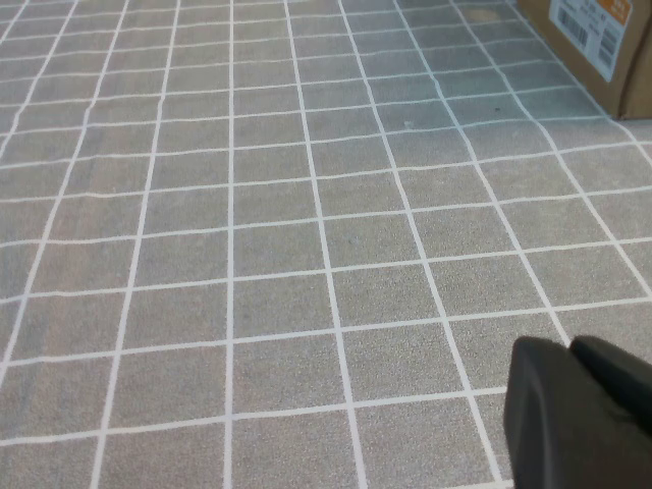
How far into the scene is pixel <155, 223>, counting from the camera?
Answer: 33.3 centimeters
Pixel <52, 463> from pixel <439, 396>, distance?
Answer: 14.8 centimeters
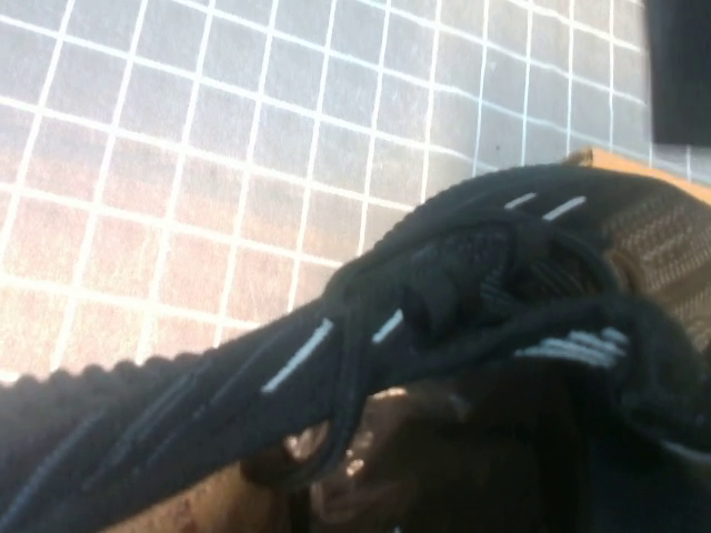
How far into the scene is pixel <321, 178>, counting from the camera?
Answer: 42.3 centimeters
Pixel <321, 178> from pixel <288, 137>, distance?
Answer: 3.3 centimeters
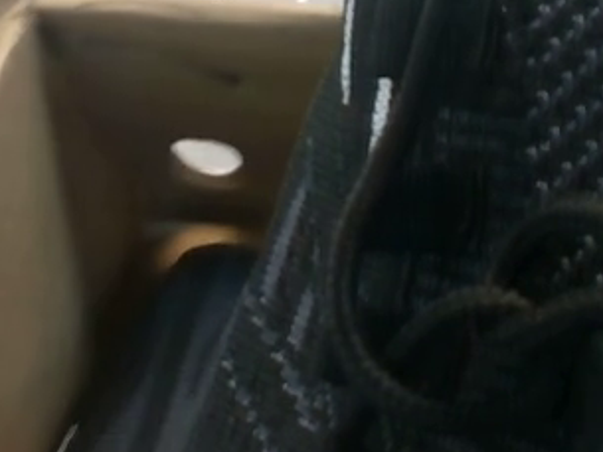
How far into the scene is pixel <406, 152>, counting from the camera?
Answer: 13.0 centimeters
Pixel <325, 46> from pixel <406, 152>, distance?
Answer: 21.7 centimeters
